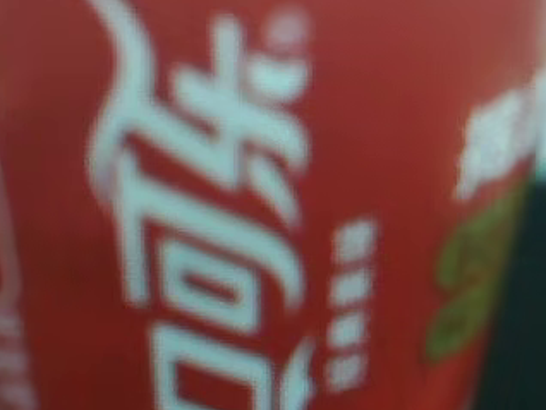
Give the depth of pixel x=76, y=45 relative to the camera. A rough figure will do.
approximately 5 centimetres

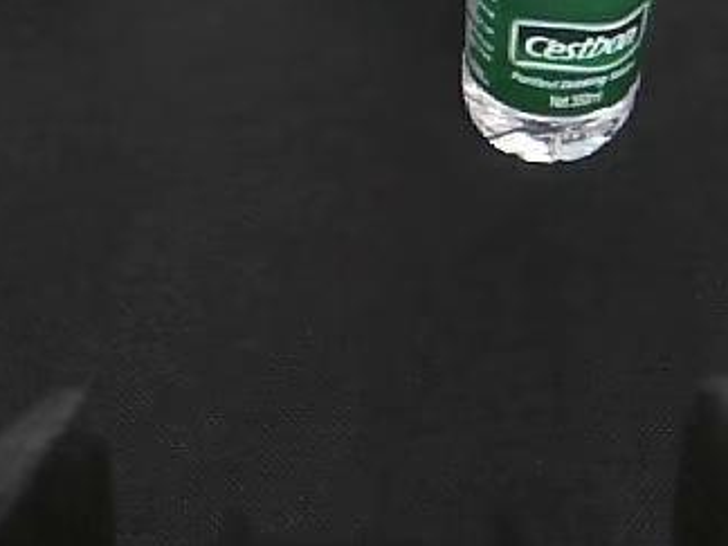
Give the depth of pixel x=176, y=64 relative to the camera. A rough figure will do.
approximately 32 centimetres

